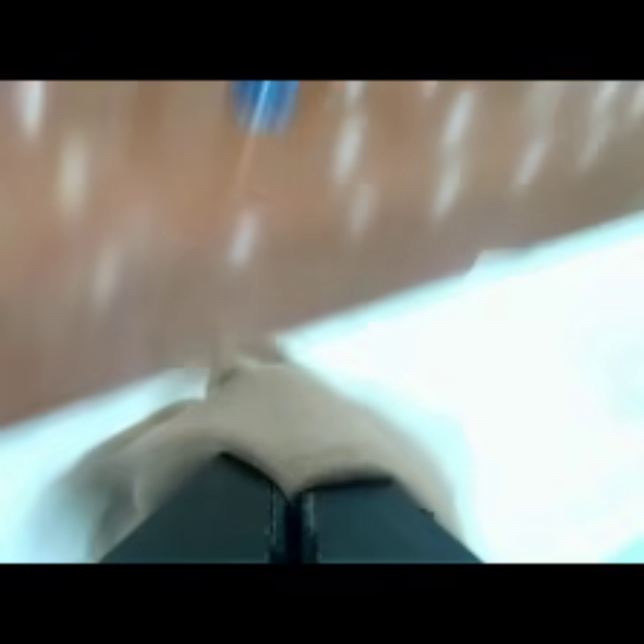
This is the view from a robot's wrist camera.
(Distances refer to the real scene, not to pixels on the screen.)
line length pixel (357, 369) to pixel (44, 455) = 14 inches
pixel (263, 326) vs pixel (44, 455) farther = Pixel (263, 326)
dist pixel (303, 346) to pixel (579, 541) = 14 inches
pixel (303, 346) distance from viewpoint = 32 inches
